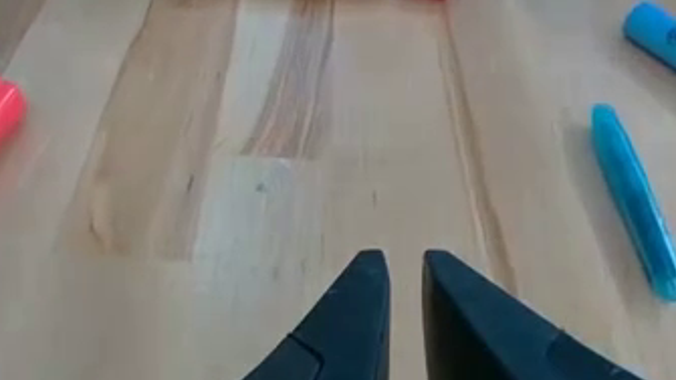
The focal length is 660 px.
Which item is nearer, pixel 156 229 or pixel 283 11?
pixel 156 229

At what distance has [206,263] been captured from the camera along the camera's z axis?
0.210 metres

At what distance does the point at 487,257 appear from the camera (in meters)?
0.221

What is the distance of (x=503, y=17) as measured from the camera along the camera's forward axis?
32.1 cm

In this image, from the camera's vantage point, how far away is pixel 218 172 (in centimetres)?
23.6

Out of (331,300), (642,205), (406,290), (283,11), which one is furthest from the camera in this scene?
(283,11)

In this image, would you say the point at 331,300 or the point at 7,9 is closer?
the point at 331,300

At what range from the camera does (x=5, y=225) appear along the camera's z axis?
0.214 m

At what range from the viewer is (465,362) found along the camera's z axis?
82mm

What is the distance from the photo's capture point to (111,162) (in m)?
0.235

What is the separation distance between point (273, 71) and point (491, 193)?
104mm

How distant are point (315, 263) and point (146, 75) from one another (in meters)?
0.114

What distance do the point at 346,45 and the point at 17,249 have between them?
15.8 cm

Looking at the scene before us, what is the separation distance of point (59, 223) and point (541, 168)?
174 mm

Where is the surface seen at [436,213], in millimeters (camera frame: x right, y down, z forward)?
(35, 8, 232)

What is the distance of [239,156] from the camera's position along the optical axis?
0.243m

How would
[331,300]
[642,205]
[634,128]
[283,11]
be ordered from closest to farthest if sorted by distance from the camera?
[331,300] < [642,205] < [634,128] < [283,11]

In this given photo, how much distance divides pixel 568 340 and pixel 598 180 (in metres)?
0.191

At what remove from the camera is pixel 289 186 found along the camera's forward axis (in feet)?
0.770

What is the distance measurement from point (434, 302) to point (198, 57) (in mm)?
211

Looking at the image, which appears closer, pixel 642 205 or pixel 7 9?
pixel 642 205

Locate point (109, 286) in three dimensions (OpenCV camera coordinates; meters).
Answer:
(-0.069, 0.029, 0.202)

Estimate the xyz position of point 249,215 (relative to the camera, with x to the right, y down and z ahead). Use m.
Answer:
(-0.030, 0.008, 0.225)
